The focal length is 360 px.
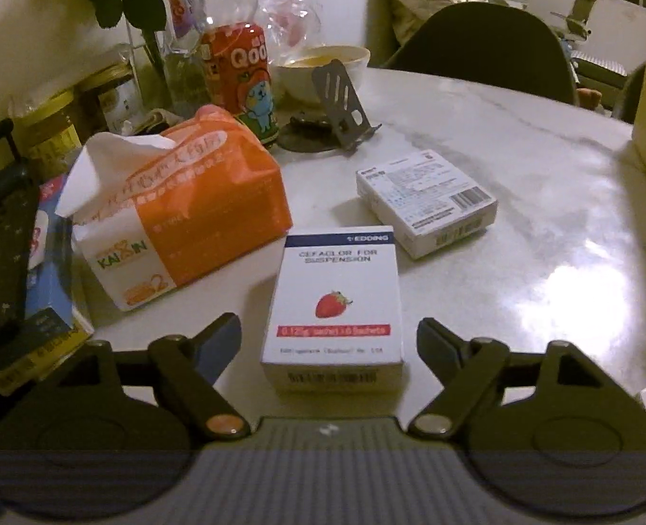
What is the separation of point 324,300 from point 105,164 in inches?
5.87

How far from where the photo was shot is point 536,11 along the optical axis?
2775 mm

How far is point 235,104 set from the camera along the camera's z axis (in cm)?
27.9

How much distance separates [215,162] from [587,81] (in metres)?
2.996

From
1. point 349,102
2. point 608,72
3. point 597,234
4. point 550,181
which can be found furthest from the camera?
point 608,72

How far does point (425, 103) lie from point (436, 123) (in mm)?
58

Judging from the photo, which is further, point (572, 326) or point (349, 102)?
point (349, 102)

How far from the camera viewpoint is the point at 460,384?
0.249ft

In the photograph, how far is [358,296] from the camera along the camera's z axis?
0.148 metres

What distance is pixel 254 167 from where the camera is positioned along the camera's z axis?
0.192 metres

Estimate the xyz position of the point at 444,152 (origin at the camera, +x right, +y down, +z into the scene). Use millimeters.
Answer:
(108, -96, 292)

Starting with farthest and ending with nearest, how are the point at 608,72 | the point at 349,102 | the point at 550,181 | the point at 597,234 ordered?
the point at 608,72
the point at 349,102
the point at 550,181
the point at 597,234

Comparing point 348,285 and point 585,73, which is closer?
point 348,285

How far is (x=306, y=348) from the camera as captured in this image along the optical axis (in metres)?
0.133

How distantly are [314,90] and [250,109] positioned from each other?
0.106 metres

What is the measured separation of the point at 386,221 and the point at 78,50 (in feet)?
1.378

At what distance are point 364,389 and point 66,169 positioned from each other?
329mm

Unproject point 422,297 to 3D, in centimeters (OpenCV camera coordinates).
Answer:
(5.3, 1.9, 18.6)

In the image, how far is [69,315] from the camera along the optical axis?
156mm

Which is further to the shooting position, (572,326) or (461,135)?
(461,135)

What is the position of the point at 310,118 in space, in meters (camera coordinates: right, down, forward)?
(-0.012, -0.142, 0.333)

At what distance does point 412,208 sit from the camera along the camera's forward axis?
0.675 ft

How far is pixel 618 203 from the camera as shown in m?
0.220
